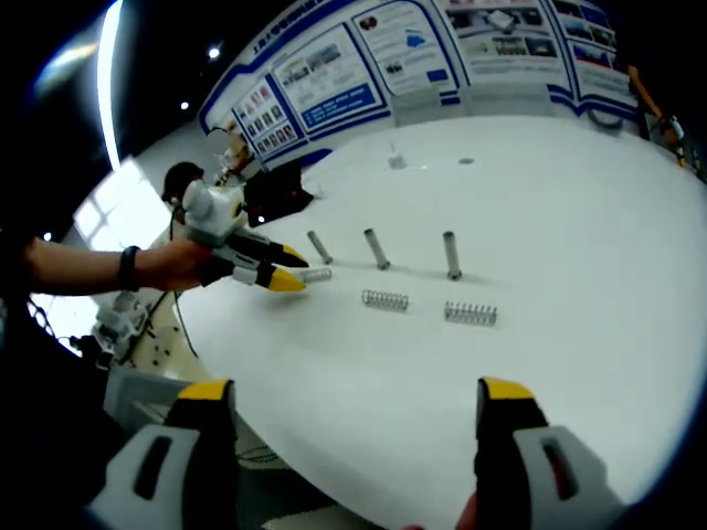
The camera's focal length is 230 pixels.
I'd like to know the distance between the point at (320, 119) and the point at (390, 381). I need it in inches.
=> 111.8 in
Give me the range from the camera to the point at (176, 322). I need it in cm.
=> 218.5 cm
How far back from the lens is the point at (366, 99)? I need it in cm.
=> 184.8 cm
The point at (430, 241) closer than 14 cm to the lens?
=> Nope
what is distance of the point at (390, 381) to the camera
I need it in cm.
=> 18.7 cm
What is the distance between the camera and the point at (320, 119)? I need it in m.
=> 2.254 m
